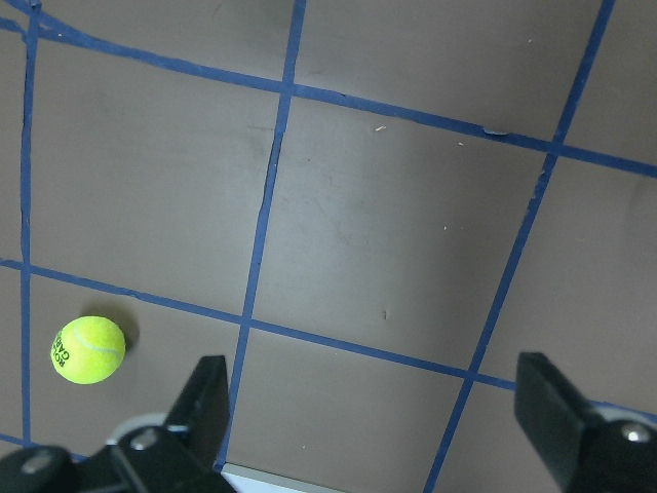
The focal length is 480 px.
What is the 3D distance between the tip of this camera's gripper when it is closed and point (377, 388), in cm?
36.9

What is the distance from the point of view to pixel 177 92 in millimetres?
429

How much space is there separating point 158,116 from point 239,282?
175mm

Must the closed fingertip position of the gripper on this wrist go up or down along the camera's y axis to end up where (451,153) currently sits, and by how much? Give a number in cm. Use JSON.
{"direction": "up", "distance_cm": 11.9}

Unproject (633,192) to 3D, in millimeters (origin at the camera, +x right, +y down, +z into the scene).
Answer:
(260, -46, 420)

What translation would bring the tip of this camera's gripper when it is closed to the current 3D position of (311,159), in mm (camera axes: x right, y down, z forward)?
(-34, -116, 278)

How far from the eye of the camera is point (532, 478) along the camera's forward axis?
52.7 cm

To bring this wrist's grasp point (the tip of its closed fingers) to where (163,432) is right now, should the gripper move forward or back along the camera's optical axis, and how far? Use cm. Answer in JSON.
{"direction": "back", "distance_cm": 5.7}

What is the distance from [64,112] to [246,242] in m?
0.206

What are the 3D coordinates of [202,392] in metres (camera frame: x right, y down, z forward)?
(-0.033, 0.037, 0.120)

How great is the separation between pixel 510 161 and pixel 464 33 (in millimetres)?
115

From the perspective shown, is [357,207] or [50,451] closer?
[50,451]

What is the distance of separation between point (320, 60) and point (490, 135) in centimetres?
15.9

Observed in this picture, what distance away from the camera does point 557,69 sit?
394mm

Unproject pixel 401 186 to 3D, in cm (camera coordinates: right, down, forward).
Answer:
(5.9, -5.3, 43.7)

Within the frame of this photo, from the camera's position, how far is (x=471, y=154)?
422 millimetres

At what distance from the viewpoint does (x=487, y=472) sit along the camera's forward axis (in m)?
0.531

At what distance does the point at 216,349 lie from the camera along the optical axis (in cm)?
51.3

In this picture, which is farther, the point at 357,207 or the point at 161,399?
the point at 161,399

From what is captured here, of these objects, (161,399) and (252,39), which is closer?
(252,39)

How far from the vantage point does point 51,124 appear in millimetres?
450

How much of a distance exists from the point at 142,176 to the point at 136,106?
0.064 metres

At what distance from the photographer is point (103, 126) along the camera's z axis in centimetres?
44.5

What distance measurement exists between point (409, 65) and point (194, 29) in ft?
0.610

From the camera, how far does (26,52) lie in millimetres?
430

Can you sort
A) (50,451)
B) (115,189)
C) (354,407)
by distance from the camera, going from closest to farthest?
(50,451), (115,189), (354,407)

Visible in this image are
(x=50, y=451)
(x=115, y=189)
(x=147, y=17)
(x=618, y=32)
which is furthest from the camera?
(x=115, y=189)
